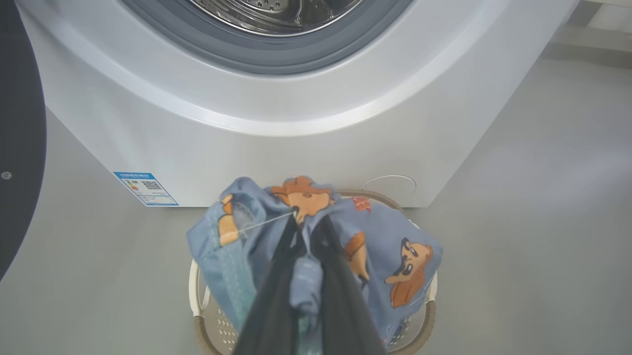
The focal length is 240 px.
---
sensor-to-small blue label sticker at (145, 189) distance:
408 millimetres.
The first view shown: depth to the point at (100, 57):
239 millimetres.
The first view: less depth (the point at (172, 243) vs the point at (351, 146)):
The point at (351, 146).
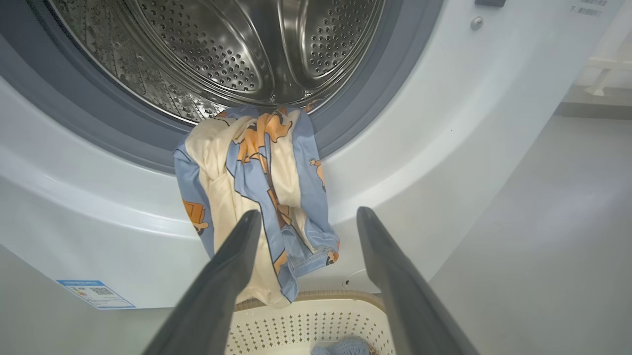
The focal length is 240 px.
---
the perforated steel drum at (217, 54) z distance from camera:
447 millimetres.
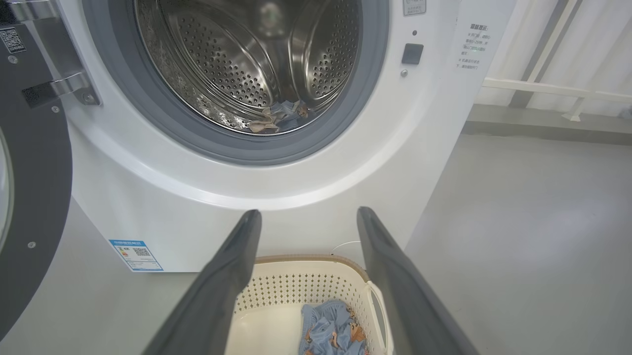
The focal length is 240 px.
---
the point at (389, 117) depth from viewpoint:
320 millimetres.
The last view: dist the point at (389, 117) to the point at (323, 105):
95 millimetres.
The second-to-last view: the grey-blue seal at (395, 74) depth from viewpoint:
180 millimetres.
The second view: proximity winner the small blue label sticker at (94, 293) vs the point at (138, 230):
The point at (138, 230).
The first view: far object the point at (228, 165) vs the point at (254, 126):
The point at (228, 165).
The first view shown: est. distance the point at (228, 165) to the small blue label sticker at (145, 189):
170 millimetres.
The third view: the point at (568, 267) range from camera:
554 millimetres.
